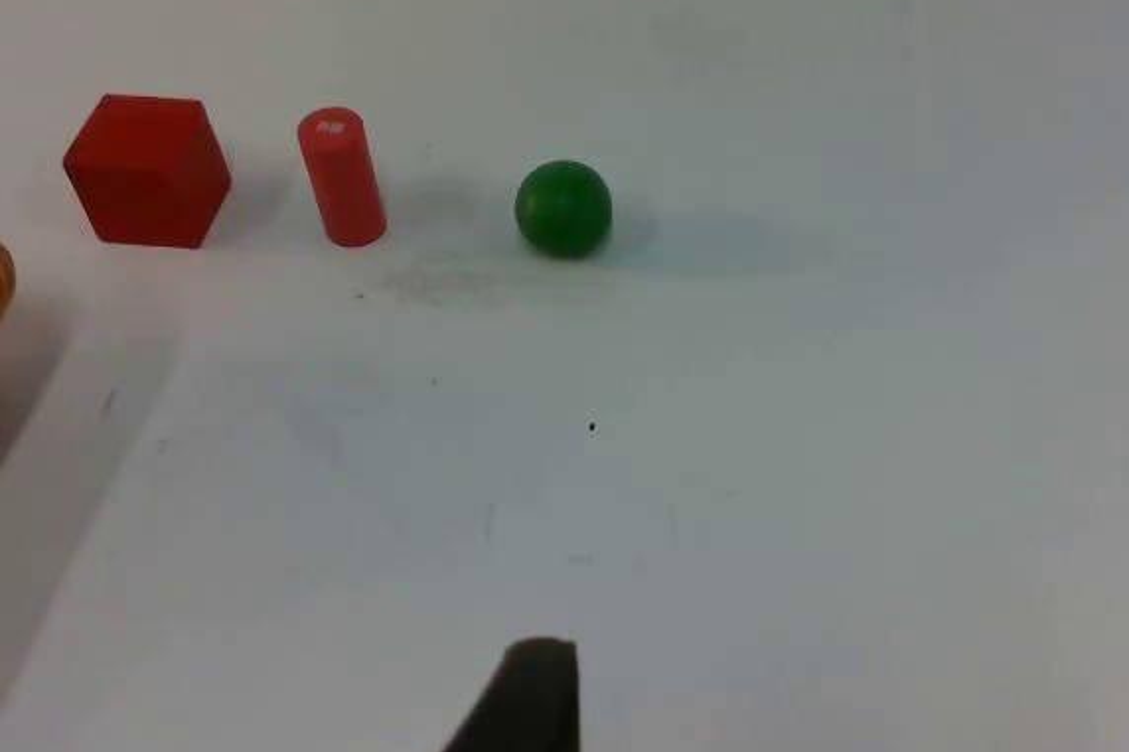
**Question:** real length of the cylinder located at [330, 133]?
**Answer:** 6.4 centimetres.

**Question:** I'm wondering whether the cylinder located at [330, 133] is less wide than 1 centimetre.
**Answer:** No.

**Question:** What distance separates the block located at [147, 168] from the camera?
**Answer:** 52.9 centimetres.

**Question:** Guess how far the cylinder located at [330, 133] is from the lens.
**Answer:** 52.5 centimetres.

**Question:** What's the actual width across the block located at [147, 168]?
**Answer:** 7.4 centimetres.

